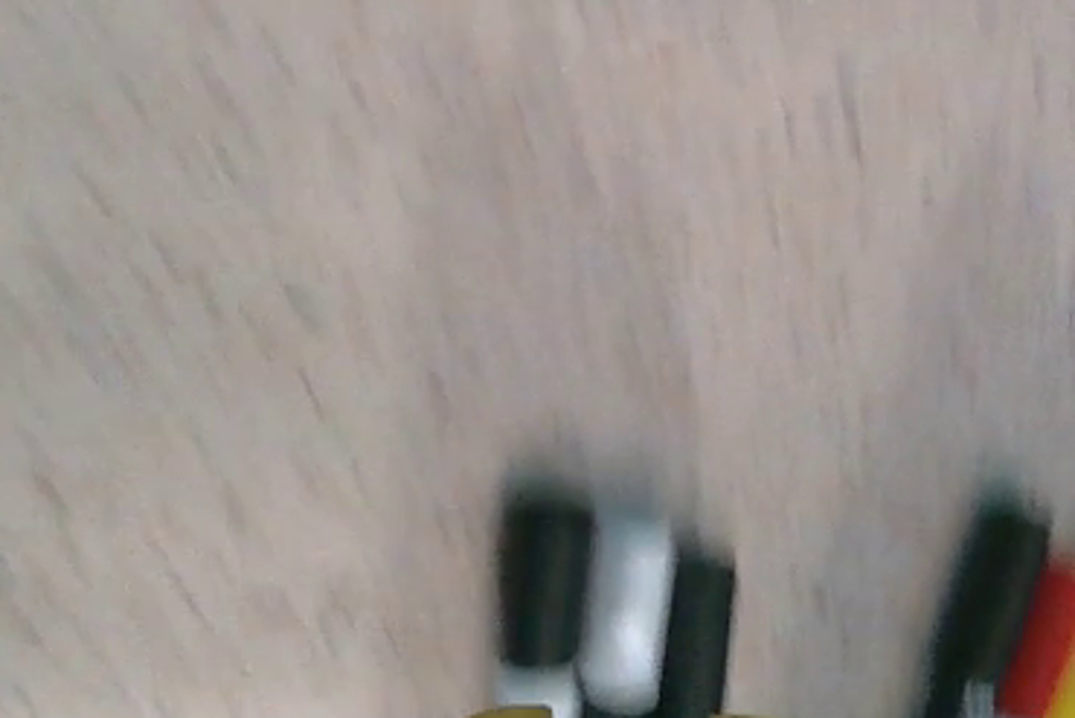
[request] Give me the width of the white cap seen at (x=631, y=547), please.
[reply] 0.6 inches.
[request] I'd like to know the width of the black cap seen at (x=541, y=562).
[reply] 0.6 inches.
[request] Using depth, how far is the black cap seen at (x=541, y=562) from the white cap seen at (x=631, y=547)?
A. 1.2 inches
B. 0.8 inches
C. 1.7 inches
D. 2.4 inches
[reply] B.
